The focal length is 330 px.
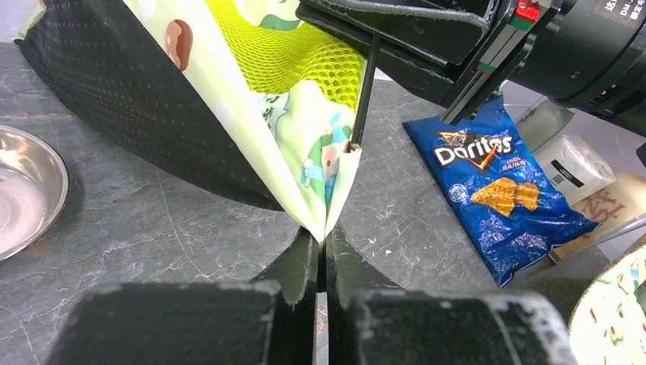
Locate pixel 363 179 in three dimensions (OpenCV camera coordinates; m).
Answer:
(0.052, -0.006, 0.480)

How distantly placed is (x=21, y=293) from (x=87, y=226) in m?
0.066

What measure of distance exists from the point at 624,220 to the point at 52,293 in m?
0.781

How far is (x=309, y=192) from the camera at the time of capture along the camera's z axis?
0.112 meters

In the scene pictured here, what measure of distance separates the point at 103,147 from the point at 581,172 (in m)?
0.702

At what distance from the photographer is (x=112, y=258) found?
0.286 metres

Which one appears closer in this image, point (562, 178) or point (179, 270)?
point (179, 270)

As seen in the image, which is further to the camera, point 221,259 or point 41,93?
point 41,93

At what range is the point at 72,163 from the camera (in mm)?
320

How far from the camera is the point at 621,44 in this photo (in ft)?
0.427

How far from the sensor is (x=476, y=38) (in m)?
0.119

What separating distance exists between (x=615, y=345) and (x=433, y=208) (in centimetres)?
30.7

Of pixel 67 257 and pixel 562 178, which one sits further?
pixel 562 178

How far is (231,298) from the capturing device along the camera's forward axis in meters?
0.033

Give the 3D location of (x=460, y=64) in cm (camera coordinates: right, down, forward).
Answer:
(5.4, -4.9, 13.4)

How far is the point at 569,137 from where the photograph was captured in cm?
58.1

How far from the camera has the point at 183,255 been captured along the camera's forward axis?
31.3 cm

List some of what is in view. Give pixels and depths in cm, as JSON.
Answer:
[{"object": "fabric", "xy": [327, 228], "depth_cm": 11.7}, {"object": "metal bowl", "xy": [22, 189], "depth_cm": 28.6}]
